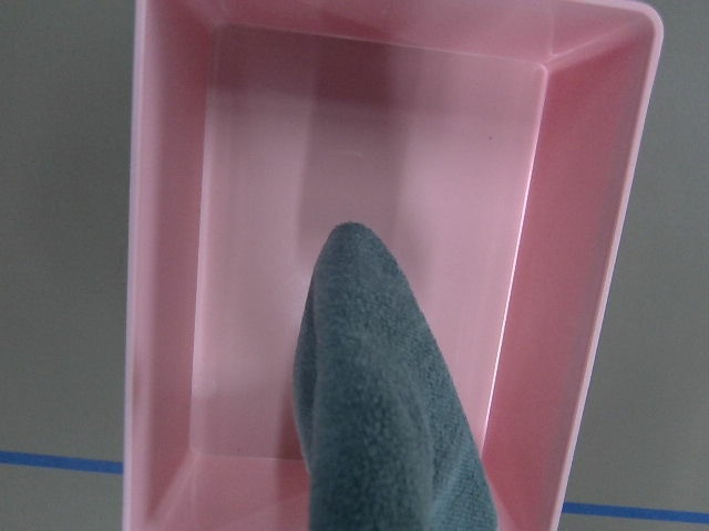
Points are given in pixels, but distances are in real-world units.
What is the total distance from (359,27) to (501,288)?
0.201m

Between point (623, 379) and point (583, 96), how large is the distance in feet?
0.733

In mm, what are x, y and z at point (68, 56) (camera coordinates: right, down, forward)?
(-183, -132, 324)

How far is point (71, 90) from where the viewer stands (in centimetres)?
32.8

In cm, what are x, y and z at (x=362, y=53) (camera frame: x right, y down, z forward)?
(0.4, -13.6, 33.1)

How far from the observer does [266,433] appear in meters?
0.382

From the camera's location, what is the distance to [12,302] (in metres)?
0.354

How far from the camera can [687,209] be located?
37.0cm

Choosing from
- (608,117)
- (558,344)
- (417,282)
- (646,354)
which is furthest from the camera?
(646,354)

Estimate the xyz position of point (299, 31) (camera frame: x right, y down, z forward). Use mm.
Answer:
(-36, -148, 325)

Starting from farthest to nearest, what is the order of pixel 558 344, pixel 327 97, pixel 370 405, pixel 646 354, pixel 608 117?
1. pixel 646 354
2. pixel 327 97
3. pixel 558 344
4. pixel 608 117
5. pixel 370 405

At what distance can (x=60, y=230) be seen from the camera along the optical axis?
13.63 inches

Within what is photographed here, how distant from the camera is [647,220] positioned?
1.215ft

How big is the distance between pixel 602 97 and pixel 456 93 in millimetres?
92

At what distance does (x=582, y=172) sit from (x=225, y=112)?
224 mm

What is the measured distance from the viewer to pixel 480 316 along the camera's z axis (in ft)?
1.230

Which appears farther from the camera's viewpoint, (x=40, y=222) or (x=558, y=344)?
(x=40, y=222)

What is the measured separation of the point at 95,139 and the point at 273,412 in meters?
0.224

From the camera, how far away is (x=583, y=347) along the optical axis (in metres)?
0.287

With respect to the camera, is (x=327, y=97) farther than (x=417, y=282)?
No

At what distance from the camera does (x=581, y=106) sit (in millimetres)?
304

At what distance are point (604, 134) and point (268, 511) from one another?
32.0cm

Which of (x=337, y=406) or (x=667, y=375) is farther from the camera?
(x=667, y=375)
